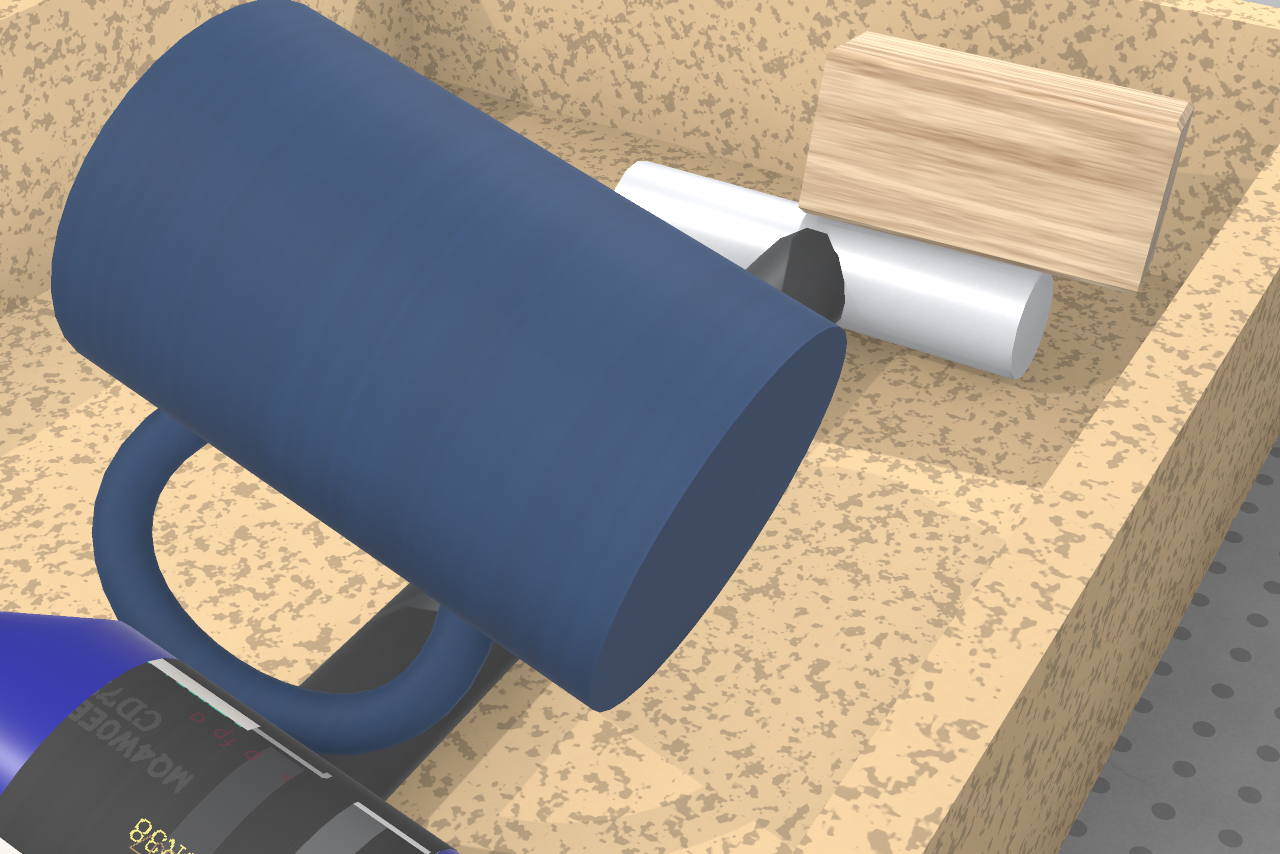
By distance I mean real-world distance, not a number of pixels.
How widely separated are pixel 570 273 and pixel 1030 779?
10.1 centimetres

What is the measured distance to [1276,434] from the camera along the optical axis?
1.352 ft

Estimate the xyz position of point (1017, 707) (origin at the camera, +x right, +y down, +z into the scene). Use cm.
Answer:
(5.0, 3.7, 23.9)

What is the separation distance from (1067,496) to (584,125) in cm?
29.8

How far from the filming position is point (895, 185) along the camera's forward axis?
423 millimetres

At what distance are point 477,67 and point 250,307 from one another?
0.997 feet

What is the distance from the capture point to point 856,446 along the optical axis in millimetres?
407

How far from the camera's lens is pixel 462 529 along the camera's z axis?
261 mm

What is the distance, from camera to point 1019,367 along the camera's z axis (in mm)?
426

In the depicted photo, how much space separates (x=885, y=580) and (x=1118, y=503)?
0.101 m

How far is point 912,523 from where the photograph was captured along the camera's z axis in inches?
15.11

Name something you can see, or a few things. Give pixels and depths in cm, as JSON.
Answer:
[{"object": "block", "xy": [994, 158], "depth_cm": 41.3}]

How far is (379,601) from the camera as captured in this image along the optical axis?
1.186 ft

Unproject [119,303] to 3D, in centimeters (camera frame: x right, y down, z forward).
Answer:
(-8.1, -1.9, 27.8)

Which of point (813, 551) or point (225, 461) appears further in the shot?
point (225, 461)

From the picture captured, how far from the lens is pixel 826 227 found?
0.436 m

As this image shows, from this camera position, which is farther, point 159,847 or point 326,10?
point 326,10

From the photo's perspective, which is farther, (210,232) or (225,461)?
(225,461)
